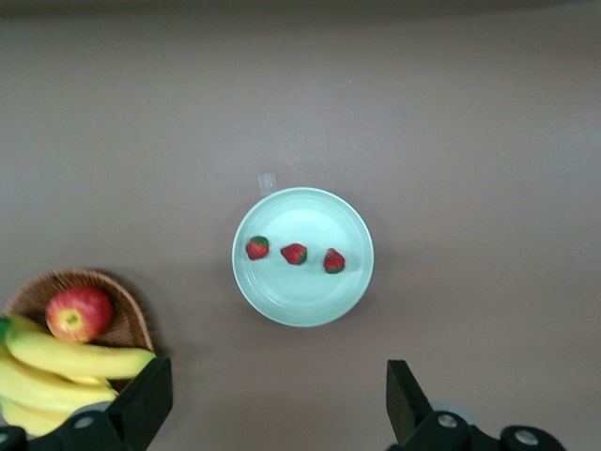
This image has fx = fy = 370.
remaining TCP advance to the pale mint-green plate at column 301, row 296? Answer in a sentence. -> Along the gripper's pointing direction, the pale mint-green plate at column 301, row 296 lies ahead of the fingertips by 361 mm.
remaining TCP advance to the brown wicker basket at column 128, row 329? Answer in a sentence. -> Along the gripper's pointing direction, the brown wicker basket at column 128, row 329 lies ahead of the fingertips by 352 mm.
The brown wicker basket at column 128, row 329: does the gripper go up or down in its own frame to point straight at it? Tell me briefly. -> You'd move down.
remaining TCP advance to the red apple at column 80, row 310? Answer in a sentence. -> Along the gripper's pointing direction, the red apple at column 80, row 310 lies ahead of the fingertips by 297 mm.
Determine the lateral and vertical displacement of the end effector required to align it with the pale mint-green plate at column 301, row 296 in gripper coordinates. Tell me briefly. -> It's 7 mm right and 67 mm down.
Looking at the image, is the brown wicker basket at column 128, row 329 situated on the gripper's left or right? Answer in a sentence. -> Horizontally, the brown wicker basket at column 128, row 329 is offset from the gripper to the left.
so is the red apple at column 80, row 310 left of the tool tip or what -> yes
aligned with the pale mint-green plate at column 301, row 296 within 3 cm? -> no
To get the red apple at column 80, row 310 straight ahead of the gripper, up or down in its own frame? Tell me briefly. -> You'd move down.
